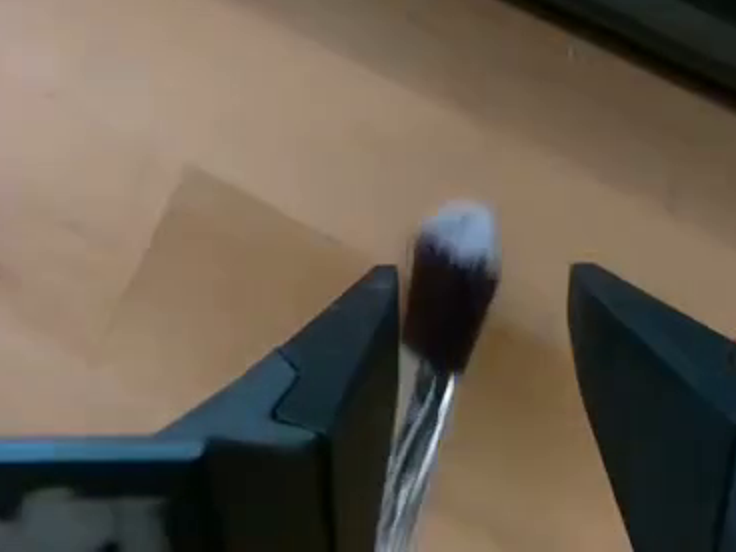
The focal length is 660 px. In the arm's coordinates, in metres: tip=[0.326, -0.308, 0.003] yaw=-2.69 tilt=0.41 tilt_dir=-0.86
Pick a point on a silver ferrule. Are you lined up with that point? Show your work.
Silver ferrule: at (427, 419)
Where the gripper would land: (497, 288)
Offset right in the picture ≈ -0.014 m
Offset up in the picture ≈ -0.026 m
Picture right, in the arm's axes = (cos(yaw), sin(yaw)) = (cos(-2.69), sin(-2.69)) = (-0.900, -0.436)
Picture up, in the arm's axes = (-sin(yaw), cos(yaw)) = (0.436, -0.900)
Move = offset right · picture right + offset up · picture up = -0.014 · (-0.900, -0.436) + (-0.026) · (0.436, -0.900) = (0.001, 0.030) m
New position = tip + move = (0.326, -0.308) + (0.001, 0.030) = (0.327, -0.278) m
Distance to move = √(0.001² + 0.030²) = 0.030 m
Lined up (within 0.02 m)? 0.030 ≥ 0.02, so no
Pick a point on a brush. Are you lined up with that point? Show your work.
Brush: at (459, 245)
Where the gripper would land: (497, 288)
Offset right in the picture ≈ -0.007 m
Offset up in the picture ≈ 0.008 m
Picture right, in the arm's axes = (cos(yaw), sin(yaw)) = (cos(-2.69), sin(-2.69)) = (-0.900, -0.436)
Picture up, in the arm's axes = (-sin(yaw), cos(yaw)) = (0.436, -0.900)
Move = offset right · picture right + offset up · picture up = -0.007 · (-0.900, -0.436) + 0.008 · (0.436, -0.900) = (0.010, -0.004) m
New position = tip + move = (0.326, -0.308) + (0.010, -0.004) = (0.336, -0.312) m
Distance to move = √(0.010² + (-0.004)²) = 0.011 m
Lined up (within 0.02 m)? 0.011 < 0.02, so yes
